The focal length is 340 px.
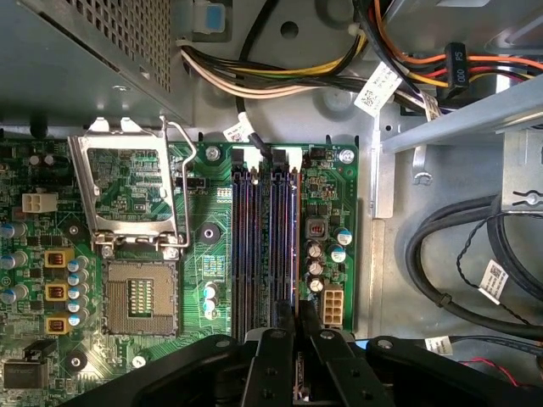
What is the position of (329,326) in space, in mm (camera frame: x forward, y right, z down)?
(177, 30, 63)

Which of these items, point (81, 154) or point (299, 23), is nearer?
point (81, 154)

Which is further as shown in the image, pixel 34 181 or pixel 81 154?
pixel 34 181

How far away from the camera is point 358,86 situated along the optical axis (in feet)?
0.578

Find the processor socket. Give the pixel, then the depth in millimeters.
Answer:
(137, 297), 186 millimeters

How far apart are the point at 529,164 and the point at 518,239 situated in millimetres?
76

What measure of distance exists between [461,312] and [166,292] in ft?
0.538

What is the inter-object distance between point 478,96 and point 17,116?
0.240 m

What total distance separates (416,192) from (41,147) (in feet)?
0.697

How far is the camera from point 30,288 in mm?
186

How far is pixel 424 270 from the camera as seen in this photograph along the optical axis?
0.202 m

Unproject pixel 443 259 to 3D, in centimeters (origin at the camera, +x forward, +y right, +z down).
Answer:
(20.0, 10.3, 3.1)

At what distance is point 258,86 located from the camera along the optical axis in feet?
0.591

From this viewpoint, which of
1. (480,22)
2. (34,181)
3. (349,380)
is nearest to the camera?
(349,380)

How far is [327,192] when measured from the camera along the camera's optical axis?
0.601 ft

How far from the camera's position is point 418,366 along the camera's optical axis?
0.316ft

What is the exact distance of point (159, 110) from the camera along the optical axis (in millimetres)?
146

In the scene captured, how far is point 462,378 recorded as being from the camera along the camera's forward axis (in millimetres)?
88
